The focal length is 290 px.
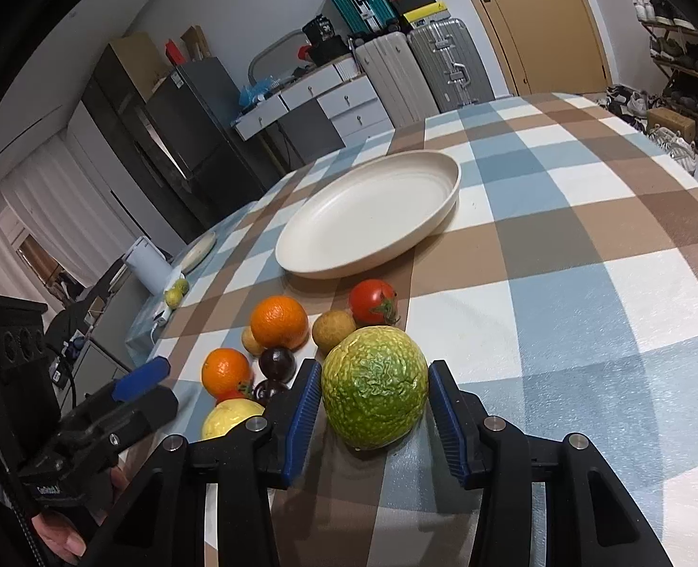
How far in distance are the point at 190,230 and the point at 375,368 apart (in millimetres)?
3210

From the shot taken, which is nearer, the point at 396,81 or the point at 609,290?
the point at 609,290

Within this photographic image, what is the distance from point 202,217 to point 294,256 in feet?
9.111

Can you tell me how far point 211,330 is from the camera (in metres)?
0.310

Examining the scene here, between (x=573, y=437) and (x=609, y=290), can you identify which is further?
(x=609, y=290)

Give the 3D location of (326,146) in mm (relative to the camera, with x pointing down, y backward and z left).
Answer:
(-1164, -2283, 209)

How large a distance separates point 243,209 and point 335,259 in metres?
0.997

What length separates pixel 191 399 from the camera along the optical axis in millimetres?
239

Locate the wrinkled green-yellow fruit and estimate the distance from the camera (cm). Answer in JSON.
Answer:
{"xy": [375, 387], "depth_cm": 9.5}

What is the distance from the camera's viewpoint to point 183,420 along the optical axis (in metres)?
0.222

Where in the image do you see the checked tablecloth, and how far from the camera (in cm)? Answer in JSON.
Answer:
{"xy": [575, 302], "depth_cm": 12.3}

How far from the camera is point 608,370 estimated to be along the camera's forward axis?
0.089m

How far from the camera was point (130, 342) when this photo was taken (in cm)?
90.5

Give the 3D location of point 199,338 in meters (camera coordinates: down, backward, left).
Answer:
(0.063, -0.315, 0.182)

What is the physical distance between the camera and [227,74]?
187.8 cm

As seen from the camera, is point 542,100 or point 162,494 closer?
point 162,494

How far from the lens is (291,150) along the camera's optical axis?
2296 millimetres

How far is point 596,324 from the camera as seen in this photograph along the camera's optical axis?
108 millimetres

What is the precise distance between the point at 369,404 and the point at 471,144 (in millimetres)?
352
